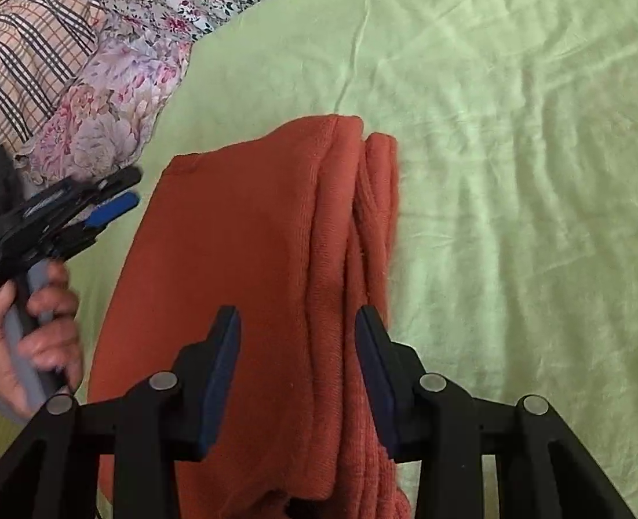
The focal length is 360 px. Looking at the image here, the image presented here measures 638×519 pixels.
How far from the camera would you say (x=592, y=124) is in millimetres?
149

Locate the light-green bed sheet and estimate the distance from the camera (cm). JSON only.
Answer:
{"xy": [560, 130], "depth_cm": 16.5}

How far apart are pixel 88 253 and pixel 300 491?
1.866 ft

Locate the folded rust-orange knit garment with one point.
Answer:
[254,304]

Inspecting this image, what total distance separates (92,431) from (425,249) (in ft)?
0.573

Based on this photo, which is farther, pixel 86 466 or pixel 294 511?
pixel 294 511

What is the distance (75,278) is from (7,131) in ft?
1.100

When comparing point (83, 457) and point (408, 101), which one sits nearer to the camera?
point (83, 457)

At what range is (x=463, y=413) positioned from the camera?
0.071 metres

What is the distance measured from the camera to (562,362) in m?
0.118

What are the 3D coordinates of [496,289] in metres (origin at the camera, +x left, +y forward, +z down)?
(-0.086, 0.157, 0.016)

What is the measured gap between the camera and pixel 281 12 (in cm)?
38.9

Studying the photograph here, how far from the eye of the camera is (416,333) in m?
0.170

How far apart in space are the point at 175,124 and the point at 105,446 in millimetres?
526

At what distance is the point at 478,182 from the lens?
18.9cm

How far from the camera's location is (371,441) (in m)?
0.121

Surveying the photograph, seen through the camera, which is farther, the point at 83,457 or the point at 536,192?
the point at 536,192

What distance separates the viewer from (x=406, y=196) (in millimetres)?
212

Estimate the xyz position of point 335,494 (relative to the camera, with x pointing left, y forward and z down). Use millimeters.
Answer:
(-7, 109, 86)
